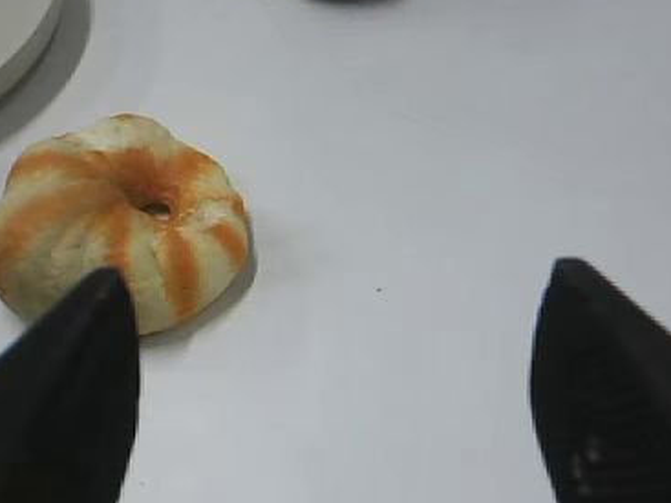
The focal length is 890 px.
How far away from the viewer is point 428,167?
0.394 m

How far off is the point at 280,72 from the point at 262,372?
6.11 inches

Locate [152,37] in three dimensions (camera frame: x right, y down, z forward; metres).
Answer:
(-0.092, -0.108, 0.445)

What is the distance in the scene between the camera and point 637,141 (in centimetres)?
39.6

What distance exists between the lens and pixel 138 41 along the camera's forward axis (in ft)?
1.454

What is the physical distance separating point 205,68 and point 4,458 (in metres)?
0.370

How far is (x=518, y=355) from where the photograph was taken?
13.60 inches

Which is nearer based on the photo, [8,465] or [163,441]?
[8,465]

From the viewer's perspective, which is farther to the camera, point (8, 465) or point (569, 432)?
point (569, 432)

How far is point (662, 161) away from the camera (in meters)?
0.390

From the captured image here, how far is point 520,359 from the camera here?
1.131 ft

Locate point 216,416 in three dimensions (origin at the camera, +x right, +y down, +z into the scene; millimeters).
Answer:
(-43, 60, 338)

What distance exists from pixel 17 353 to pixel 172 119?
1.082ft

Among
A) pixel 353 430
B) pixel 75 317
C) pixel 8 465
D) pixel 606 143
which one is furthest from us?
pixel 606 143

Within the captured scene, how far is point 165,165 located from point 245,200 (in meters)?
0.039

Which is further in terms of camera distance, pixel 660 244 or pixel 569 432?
pixel 660 244

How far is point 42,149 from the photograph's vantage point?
13.93 inches

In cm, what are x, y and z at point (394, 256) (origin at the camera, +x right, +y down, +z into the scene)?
(2.4, 0.2, 37.1)

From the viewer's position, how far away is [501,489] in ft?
1.048

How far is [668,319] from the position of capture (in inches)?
13.79

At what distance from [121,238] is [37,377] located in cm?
24.4

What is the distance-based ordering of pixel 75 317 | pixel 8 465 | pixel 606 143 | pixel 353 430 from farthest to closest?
pixel 606 143 → pixel 353 430 → pixel 75 317 → pixel 8 465

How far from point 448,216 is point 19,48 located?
20.2cm
